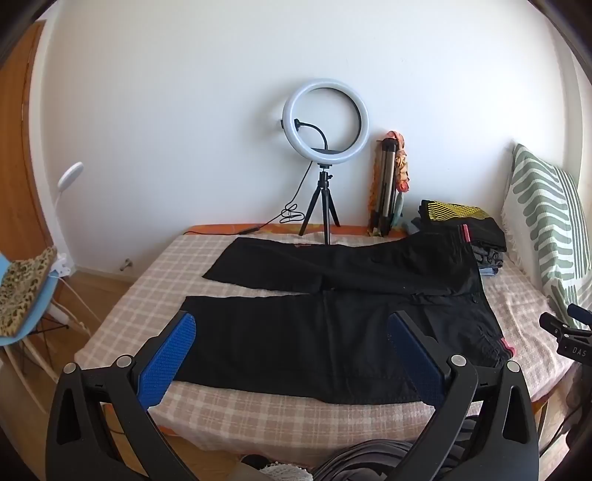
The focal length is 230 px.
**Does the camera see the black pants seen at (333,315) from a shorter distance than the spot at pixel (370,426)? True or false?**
False

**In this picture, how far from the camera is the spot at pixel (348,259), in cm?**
The depth is 55.4 centimetres.

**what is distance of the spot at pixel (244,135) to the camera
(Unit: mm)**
Roughly 634 millimetres.

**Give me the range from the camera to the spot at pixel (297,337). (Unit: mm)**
Close to 356 millimetres.

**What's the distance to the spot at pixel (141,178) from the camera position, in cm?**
Roughly 72.8 centimetres from the viewpoint.

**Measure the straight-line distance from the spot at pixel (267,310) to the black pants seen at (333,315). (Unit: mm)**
Straight line: 123 millimetres.

